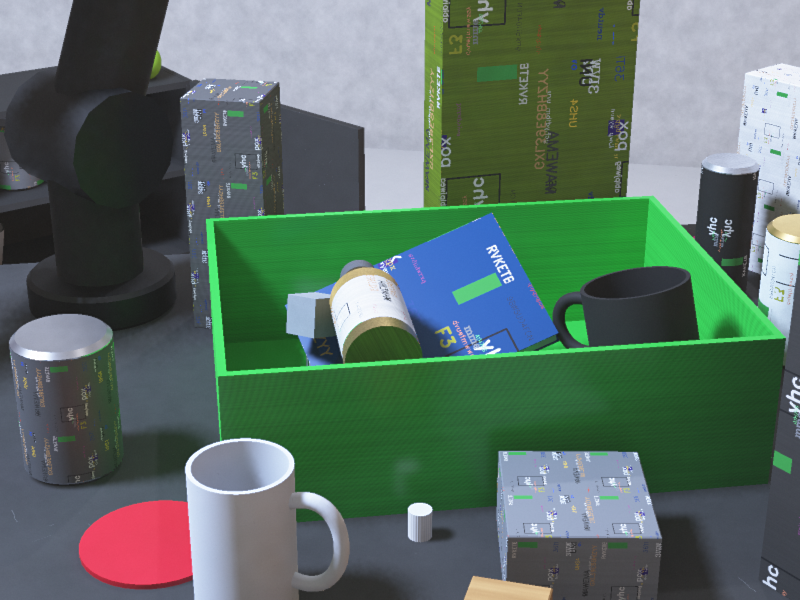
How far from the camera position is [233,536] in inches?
33.52

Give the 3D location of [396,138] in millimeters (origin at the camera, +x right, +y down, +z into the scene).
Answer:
(-11, -530, 4625)

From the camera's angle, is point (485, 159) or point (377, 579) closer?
point (377, 579)

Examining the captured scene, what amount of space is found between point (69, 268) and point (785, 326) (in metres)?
0.64

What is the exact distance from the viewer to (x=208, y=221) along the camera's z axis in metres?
1.21

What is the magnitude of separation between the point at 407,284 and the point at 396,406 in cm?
19.3

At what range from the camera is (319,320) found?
1.10 m

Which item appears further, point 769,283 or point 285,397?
point 769,283

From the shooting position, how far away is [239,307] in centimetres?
124.6

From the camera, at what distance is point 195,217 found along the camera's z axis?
1249mm

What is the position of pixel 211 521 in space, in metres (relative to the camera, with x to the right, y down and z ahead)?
(-0.114, 0.134, 0.851)

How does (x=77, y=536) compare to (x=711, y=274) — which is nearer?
(x=77, y=536)

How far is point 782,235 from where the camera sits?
3.868 ft

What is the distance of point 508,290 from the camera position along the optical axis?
3.693ft

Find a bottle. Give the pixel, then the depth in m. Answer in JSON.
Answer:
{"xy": [371, 316], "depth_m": 1.006}

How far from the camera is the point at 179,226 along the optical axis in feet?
8.51

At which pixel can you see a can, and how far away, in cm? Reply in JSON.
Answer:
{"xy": [728, 212], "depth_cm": 130.9}

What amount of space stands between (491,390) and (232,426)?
180 millimetres

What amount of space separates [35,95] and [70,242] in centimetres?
13.5
